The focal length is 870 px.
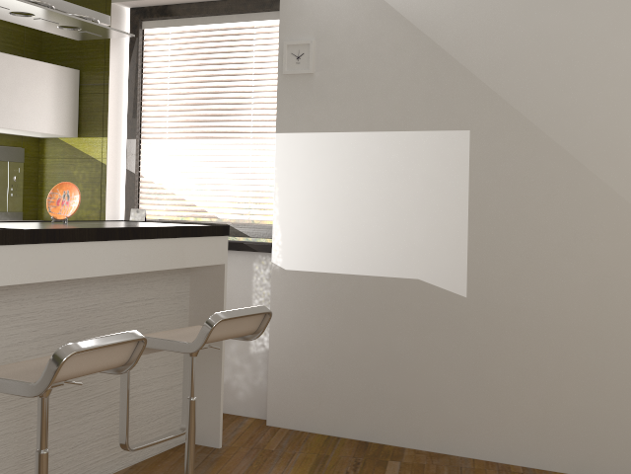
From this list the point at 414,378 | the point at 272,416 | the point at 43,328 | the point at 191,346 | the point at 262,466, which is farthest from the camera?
the point at 272,416

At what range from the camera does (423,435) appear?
4.57 m

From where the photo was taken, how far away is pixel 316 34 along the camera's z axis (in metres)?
4.76

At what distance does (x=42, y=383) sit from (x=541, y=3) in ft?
10.1

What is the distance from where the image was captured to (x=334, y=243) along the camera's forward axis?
4.74 m

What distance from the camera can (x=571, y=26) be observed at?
13.8 ft

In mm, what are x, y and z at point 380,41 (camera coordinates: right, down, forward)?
(340, -1027, 4613)

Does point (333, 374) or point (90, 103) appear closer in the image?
point (333, 374)

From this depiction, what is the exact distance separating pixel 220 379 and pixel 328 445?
677 millimetres

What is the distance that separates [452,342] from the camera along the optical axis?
14.7 ft

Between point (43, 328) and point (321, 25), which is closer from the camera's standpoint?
point (43, 328)

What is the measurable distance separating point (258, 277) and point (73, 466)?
170 cm

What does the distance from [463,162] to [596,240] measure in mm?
744

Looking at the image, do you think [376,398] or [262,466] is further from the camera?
[376,398]

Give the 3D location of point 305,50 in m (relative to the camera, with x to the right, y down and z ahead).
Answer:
(-0.06, -1.02, 4.77)

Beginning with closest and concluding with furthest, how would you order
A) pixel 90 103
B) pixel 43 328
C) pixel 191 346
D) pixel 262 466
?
pixel 191 346, pixel 43 328, pixel 262 466, pixel 90 103

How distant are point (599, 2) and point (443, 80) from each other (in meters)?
0.82

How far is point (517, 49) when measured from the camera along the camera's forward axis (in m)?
4.33

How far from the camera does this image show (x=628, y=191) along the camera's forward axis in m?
4.14

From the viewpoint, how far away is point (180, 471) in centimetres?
405

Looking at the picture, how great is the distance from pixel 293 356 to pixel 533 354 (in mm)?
1305

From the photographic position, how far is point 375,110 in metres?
4.63

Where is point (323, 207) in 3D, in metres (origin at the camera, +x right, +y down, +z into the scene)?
(0.04, -0.16, 4.77)
